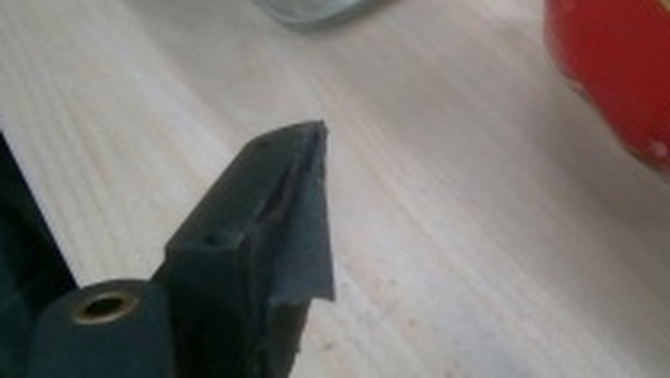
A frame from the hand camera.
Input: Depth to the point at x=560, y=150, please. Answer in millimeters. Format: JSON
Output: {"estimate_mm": 179}
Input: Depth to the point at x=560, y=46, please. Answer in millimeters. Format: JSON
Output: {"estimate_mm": 165}
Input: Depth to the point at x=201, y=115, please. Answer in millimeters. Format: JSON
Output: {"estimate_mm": 205}
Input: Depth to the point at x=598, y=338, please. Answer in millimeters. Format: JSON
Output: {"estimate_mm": 150}
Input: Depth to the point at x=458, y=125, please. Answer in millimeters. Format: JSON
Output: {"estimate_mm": 189}
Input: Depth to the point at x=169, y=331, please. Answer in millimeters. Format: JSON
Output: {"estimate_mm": 66}
